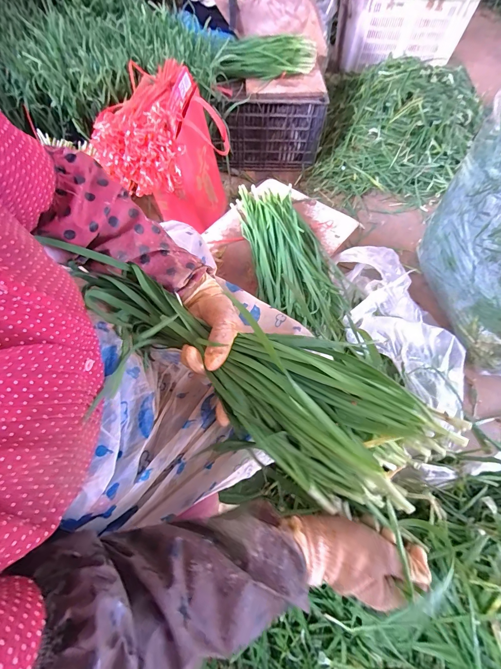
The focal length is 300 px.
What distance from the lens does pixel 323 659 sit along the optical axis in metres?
0.480

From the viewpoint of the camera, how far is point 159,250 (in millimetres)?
355

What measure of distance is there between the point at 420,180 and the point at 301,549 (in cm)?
137.9

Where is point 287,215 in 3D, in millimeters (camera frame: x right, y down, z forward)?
(92, -293, 743)

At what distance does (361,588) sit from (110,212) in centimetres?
45.6

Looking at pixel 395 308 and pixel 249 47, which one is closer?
pixel 395 308

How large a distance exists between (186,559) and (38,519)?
12.3cm

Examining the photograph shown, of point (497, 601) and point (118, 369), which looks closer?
point (118, 369)

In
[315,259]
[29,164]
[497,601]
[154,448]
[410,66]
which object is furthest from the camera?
[410,66]

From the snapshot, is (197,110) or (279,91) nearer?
(197,110)

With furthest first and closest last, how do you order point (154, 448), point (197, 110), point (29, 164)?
point (197, 110) → point (154, 448) → point (29, 164)

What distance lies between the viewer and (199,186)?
0.903 meters

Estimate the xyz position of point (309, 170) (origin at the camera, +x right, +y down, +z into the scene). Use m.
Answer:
(0.247, -0.686, 1.256)

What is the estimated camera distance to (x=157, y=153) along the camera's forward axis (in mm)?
696

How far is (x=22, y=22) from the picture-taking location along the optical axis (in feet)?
2.904

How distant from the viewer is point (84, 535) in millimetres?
240

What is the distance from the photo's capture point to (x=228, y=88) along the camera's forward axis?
1.042 meters

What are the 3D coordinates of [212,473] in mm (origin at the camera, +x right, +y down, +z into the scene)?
(-48, 173, 376)

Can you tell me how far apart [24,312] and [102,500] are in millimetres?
184

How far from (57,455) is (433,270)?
1034 millimetres

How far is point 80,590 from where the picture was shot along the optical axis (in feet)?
0.675

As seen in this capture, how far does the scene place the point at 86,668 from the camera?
18.2cm

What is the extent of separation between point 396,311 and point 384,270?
11.9cm
